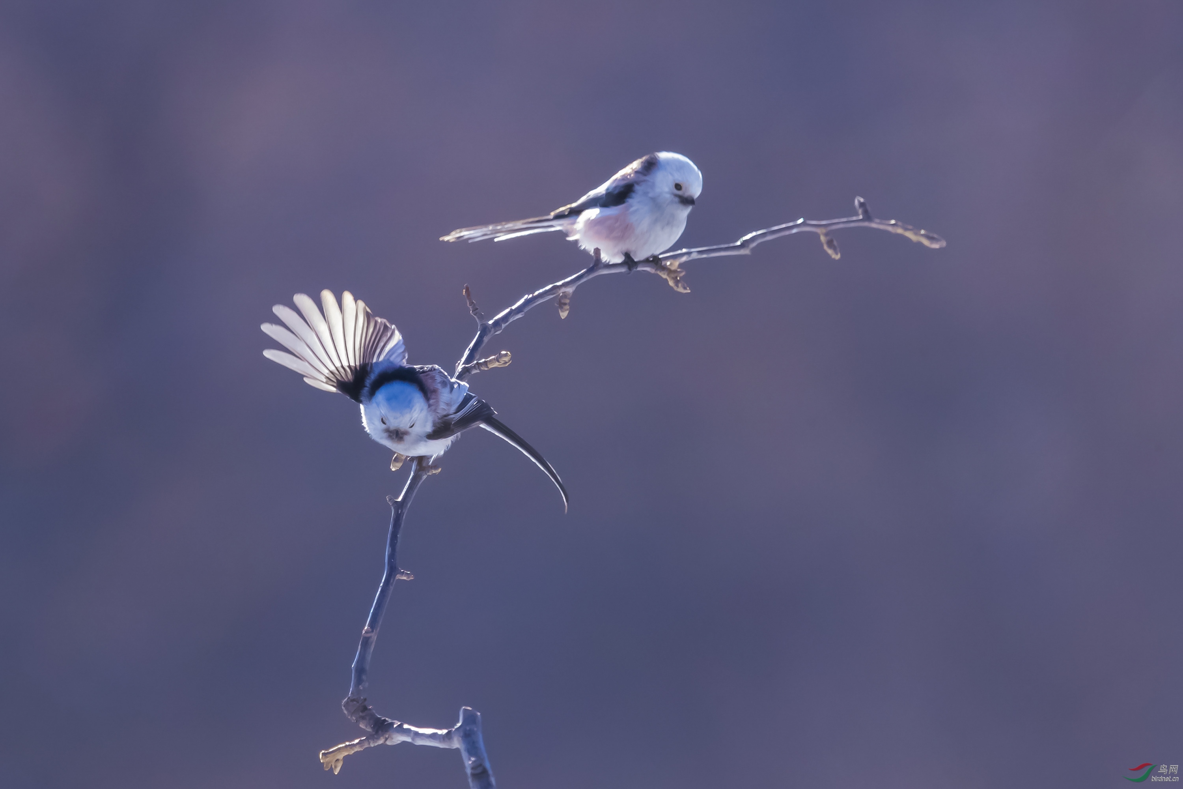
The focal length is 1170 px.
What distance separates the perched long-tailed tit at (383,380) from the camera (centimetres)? approximately 56.6 cm
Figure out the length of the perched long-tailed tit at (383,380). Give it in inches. approximately 6.5 in
